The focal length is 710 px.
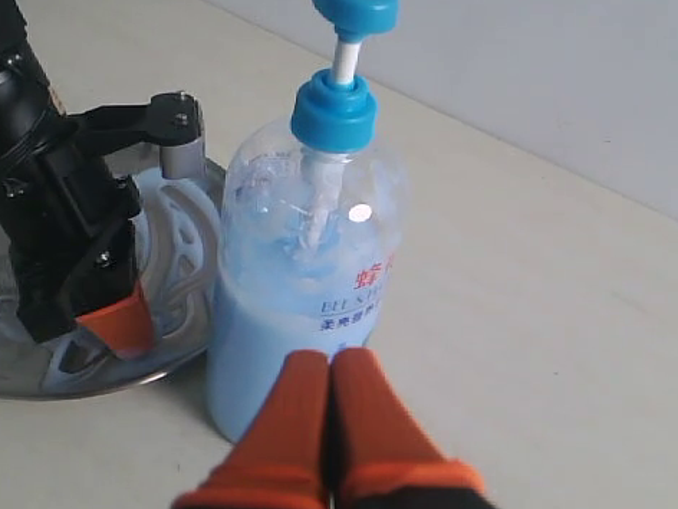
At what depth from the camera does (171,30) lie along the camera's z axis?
2.417ft

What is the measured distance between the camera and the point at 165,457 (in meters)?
0.397

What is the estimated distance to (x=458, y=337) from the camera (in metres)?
0.501

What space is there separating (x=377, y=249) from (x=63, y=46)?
0.502m

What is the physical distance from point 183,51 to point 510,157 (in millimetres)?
346

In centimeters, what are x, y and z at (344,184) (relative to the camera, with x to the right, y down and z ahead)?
(0.2, -3.0, 30.2)

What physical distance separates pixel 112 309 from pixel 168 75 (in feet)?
1.201

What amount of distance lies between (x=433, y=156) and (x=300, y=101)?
1.247 feet

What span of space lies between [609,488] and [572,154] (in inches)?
13.16

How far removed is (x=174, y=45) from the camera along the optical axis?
71.6cm

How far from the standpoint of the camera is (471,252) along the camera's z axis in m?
0.569

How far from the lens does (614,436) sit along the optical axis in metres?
0.467

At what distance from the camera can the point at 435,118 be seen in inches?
27.84

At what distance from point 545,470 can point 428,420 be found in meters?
0.073

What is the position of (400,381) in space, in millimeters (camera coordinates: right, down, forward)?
(39, 81, 462)

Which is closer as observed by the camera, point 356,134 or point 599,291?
point 356,134

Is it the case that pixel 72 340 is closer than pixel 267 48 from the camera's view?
Yes

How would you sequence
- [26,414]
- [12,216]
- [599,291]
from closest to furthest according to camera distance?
[12,216] → [26,414] → [599,291]

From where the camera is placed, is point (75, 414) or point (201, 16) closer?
point (75, 414)

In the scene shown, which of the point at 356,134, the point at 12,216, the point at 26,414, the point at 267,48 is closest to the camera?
the point at 356,134

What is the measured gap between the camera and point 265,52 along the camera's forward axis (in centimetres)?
74.0

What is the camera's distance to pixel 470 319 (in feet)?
1.687

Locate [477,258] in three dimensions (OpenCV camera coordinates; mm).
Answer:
(110, 3, 565)
